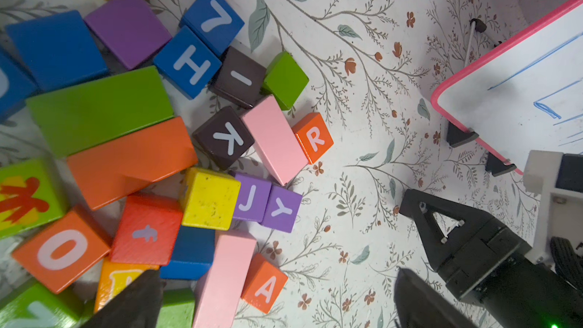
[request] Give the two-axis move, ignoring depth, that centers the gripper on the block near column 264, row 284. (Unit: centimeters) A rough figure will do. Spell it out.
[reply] left by one centimetre and down by nine centimetres
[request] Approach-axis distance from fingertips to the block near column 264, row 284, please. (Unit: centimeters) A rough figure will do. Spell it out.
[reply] six centimetres
